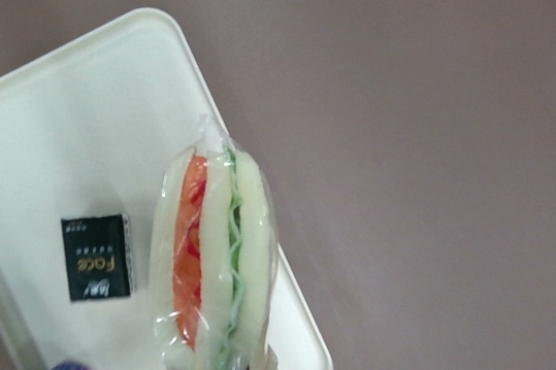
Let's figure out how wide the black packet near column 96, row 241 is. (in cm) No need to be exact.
Roughly 5 centimetres.
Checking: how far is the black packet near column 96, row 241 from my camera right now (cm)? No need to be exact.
Roughly 34 centimetres.
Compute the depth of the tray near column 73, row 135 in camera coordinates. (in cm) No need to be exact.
Roughly 36 centimetres.
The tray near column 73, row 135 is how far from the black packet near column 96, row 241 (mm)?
Roughly 105 millimetres.
